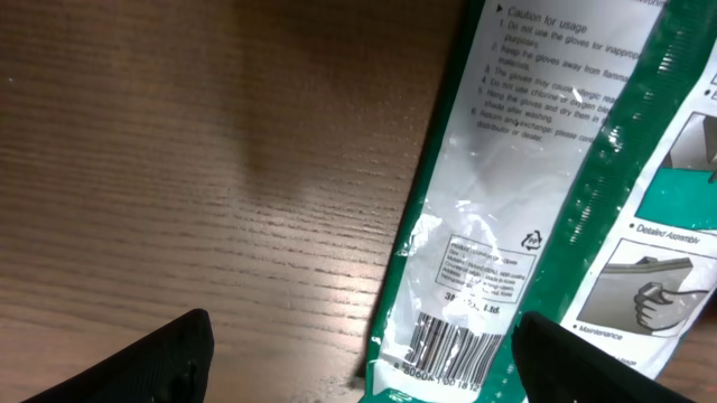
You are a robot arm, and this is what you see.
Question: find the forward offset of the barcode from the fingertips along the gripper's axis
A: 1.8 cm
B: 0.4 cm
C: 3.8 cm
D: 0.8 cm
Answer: C

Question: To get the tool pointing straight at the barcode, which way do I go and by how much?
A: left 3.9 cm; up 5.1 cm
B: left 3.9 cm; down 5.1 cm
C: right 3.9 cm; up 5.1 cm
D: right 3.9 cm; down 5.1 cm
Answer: D

